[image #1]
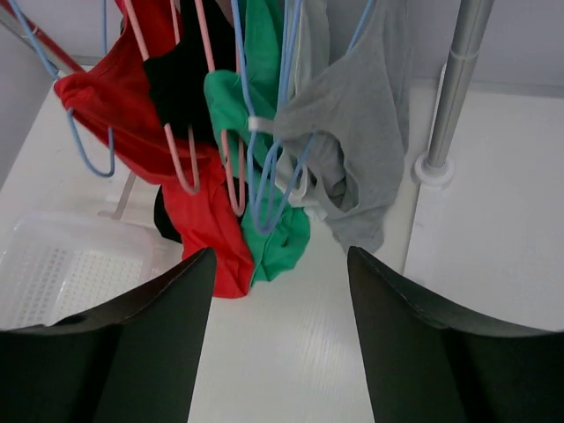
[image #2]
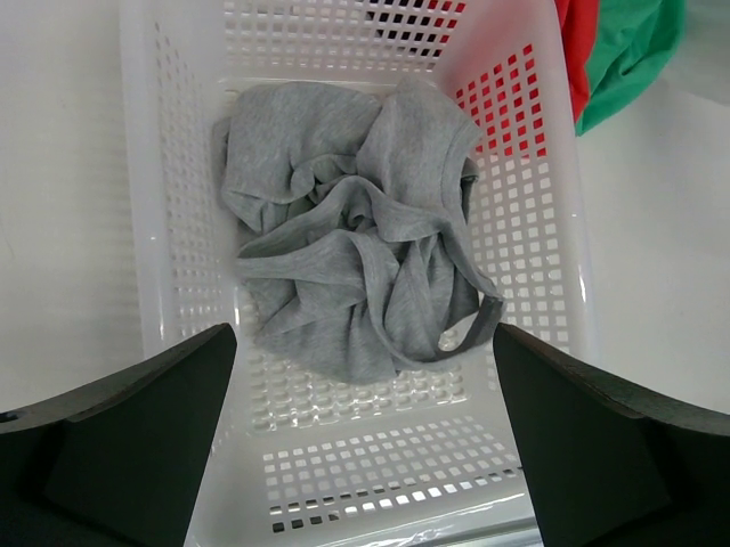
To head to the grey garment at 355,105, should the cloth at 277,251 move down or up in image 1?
up
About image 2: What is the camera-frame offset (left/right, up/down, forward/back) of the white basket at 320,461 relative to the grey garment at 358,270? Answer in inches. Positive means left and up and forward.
[1.0, -5.2, 0.3]
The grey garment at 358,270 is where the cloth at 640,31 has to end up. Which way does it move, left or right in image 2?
left
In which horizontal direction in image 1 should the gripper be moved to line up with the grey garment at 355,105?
right
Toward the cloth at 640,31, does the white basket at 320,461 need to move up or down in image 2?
up
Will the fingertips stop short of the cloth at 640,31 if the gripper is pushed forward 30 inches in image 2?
no
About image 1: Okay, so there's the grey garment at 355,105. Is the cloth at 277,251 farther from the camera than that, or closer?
farther
